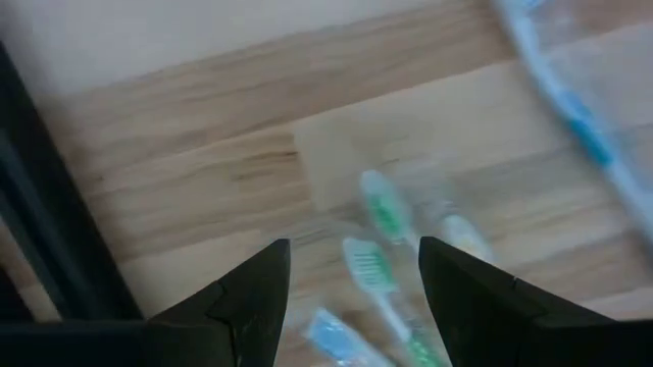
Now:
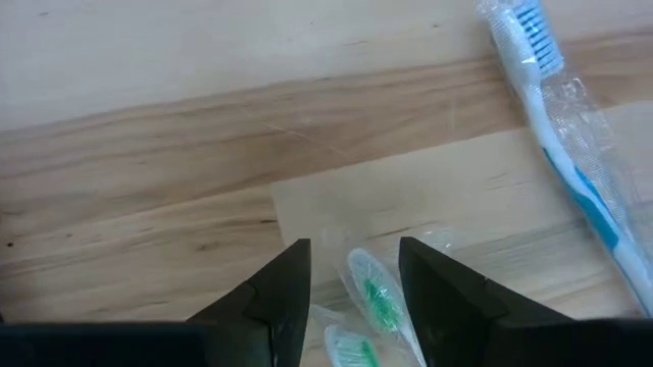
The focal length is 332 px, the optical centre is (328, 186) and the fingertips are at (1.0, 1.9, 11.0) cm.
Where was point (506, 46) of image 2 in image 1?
out of view
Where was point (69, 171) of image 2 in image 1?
[136, 119]
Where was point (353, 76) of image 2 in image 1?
[354, 23]
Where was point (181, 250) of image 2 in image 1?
[221, 180]
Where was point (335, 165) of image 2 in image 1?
[346, 102]
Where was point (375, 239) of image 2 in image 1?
[384, 165]
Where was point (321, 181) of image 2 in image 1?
[334, 117]
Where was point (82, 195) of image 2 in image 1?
[146, 137]
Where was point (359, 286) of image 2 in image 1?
[370, 203]
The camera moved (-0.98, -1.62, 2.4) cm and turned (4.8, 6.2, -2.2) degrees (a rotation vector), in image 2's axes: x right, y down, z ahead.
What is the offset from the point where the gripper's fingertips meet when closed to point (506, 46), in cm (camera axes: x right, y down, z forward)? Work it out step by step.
Same point in image 1: out of view, so can't triangulate
Depth by eye ≈ 11.4 cm
Right of the camera = (x - centre x) × depth / focal length = (506 - 328) × 11.4 / 332 = 6.1 cm
Down from the camera = (y - centre y) × depth / focal length = (46 - 186) × 11.4 / 332 = -4.8 cm
Offset = (right, down, depth) - fingertips = (6.1, -4.8, 11.4) - (1.0, 1.9, 11.0) = (5.1, -6.7, 0.4) cm
Is that point where the fingertips would close? no
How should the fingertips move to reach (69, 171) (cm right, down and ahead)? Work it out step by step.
Same point in image 1: (136, 119)
Lens distortion: small
Without the rotation = (136, 119) rotated by (-4.8, -6.2, 2.2) degrees = (90, 135)
Shift in y = 135 - 171 = -36 px
Pixels from centre = 135 - 186 = -51 px
Depth = (focal length × move down - pixels from centre × move ahead) / shift = (332 × (-1.62) - (-51) × 2.4) / (-36) = (-537.84 - (-122.4)) / (-36) = -415.44 / (-36) = 11.5 cm
Right of the camera ≈ -9.1 cm
Down from the camera ≈ -0.5 cm
Offset = (right, down, depth) - fingertips = (-9.1, -0.5, 11.5) - (1.0, 1.9, 11.0) = (-10.1, -2.4, 0.5) cm
Is that point where the fingertips would close? no
